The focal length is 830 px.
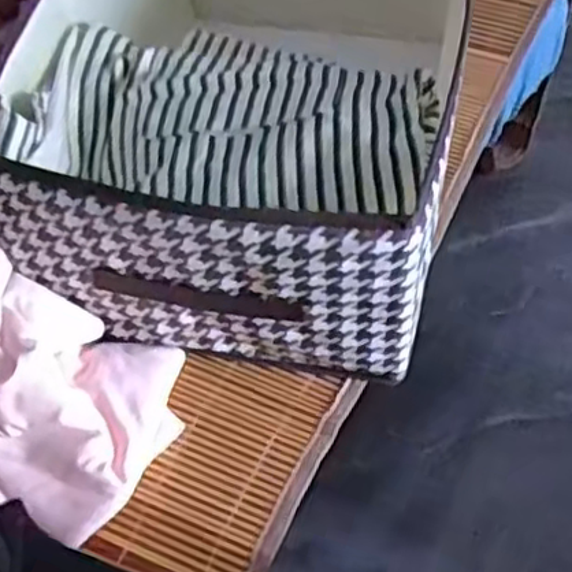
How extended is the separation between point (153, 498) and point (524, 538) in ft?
1.951

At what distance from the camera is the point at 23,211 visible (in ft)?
1.817

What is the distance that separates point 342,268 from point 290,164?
3.46 inches

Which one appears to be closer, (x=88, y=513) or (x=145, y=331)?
(x=88, y=513)

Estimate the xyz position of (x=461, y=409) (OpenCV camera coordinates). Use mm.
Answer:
(233, 164, 1095)

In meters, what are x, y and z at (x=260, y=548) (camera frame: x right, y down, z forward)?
(-0.017, 0.175, 0.560)

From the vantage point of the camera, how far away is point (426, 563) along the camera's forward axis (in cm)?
102.2

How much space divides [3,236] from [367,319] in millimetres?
256

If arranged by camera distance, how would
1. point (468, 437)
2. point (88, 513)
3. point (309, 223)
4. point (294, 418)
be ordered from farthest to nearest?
point (468, 437) > point (294, 418) > point (88, 513) > point (309, 223)

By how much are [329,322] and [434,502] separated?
0.563m

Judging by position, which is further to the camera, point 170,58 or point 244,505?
point 170,58

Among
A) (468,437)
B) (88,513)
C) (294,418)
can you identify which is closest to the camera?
(88,513)

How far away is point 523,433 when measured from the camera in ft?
3.522

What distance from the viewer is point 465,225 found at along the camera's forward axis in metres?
1.256

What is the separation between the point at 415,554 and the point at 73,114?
684 millimetres

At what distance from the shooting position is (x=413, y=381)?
1.098 meters

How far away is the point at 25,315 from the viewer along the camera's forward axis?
58.5 cm

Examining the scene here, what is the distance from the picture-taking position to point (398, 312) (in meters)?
0.555

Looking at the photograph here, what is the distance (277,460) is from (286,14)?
1.496 ft

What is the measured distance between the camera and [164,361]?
63.5 cm

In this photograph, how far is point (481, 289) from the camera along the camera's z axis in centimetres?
118.7

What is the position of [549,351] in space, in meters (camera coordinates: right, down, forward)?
(0.361, 0.089, 1.123)

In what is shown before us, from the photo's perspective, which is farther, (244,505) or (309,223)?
(244,505)
